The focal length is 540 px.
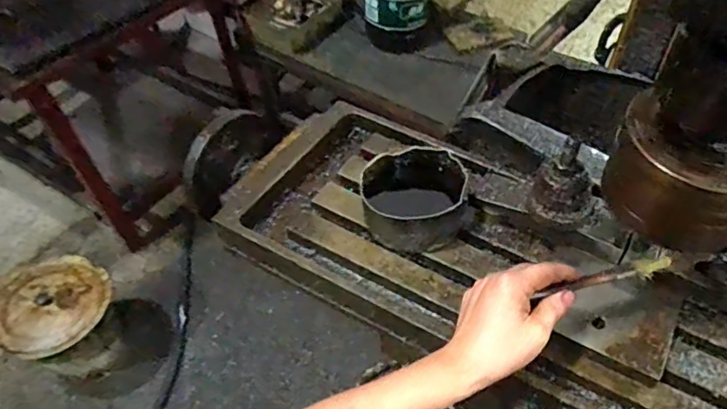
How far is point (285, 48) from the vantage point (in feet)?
5.454

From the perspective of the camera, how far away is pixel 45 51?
3.921ft

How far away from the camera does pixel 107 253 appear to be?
5.920 ft

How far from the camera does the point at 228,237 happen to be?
24.90 inches

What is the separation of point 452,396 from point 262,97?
67.84 inches

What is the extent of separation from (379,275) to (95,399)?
116.6 cm

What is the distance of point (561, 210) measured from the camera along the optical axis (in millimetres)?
508

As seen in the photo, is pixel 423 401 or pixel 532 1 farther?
pixel 532 1

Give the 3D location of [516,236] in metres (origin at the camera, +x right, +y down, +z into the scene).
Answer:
(0.167, 0.036, 0.571)

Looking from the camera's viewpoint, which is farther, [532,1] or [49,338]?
[532,1]

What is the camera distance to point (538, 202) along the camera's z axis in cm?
51.5

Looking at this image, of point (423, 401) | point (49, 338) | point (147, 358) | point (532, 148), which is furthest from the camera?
point (147, 358)

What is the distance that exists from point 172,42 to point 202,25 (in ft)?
0.531

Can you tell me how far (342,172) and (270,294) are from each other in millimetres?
976

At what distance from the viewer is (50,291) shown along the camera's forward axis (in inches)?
51.62

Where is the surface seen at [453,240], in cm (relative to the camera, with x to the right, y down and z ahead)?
(10.0, 4.0, 58.2)

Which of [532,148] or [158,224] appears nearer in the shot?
[532,148]

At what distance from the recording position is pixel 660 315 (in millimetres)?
469

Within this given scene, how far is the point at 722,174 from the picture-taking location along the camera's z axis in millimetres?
354

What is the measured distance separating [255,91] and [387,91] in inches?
22.58

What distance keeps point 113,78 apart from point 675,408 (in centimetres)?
256.0

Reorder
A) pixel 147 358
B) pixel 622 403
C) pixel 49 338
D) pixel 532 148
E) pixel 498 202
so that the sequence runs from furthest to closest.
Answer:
1. pixel 147 358
2. pixel 49 338
3. pixel 532 148
4. pixel 498 202
5. pixel 622 403

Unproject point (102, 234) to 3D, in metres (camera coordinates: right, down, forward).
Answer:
(-0.804, 0.098, 1.794)
